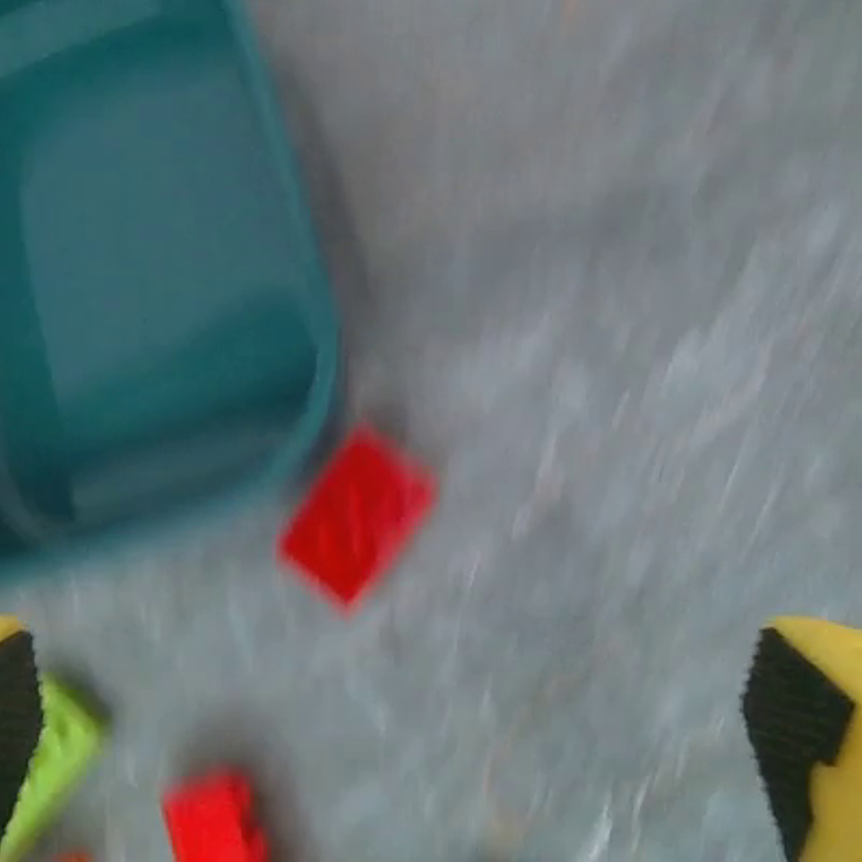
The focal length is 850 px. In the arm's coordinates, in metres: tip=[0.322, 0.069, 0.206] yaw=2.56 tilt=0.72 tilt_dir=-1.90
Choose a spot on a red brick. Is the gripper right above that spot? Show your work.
Red brick: at (358, 513)
Spot straight below the gripper: (514, 583)
Gap right in the image ≈ -0.048 m
Gap up in the image ≈ 0.022 m
Image right, in the arm's axes = (cos(yaw), sin(yaw)) = (cos(2.56), sin(2.56)) = (-0.836, 0.549)
Image up, in the arm's axes = (-sin(yaw), cos(yaw)) = (-0.549, -0.836)
Move = gap right × image right + gap up × image up = -0.048 × (-0.836, 0.549) + 0.022 × (-0.549, -0.836) = (0.028, -0.045) m
Target = tip + move = (0.322, 0.069) + (0.028, -0.045) = (0.350, 0.024) m
Distance to move = √(0.028² + (-0.045)²) = 0.053 m
Lined up (within 0.02 m)? 0.053 ≥ 0.02, so no
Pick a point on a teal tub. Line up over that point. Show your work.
Teal tub: at (57, 238)
Spot straight below the gripper: (514, 583)
Gap right in the image ≈ -0.176 m
Gap up in the image ≈ 0.132 m
Image right, in the arm's axes = (cos(yaw), sin(yaw)) = (cos(2.56), sin(2.56)) = (-0.836, 0.549)
Image up, in the arm's axes = (-sin(yaw), cos(yaw)) = (-0.549, -0.836)
Move = gap right × image right + gap up × image up = -0.176 × (-0.836, 0.549) + 0.132 × (-0.549, -0.836) = (0.075, -0.207) m
Target = tip + move = (0.322, 0.069) + (0.075, -0.207) = (0.397, -0.138) m
Distance to move = √(0.075² + (-0.207)²) = 0.220 m
Lined up before moving (within 0.02 m)? 0.220 ≥ 0.02, so no
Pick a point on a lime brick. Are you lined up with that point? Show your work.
Lime brick: at (61, 733)
Spot straight below the gripper: (514, 583)
Gap right in the image ≈ -0.153 m
Gap up in the image ≈ -0.050 m
Image right, in the arm's axes = (cos(yaw), sin(yaw)) = (cos(2.56), sin(2.56)) = (-0.836, 0.549)
Image up, in the arm's axes = (-sin(yaw), cos(yaw)) = (-0.549, -0.836)
Move = gap right × image right + gap up × image up = -0.153 × (-0.836, 0.549) + (-0.050) × (-0.549, -0.836) = (0.155, -0.042) m
Target = tip + move = (0.322, 0.069) + (0.155, -0.042) = (0.477, 0.027) m
Distance to move = √(0.155² + (-0.042)²) = 0.161 m
Lined up (within 0.02 m)? 0.161 ≥ 0.02, so no
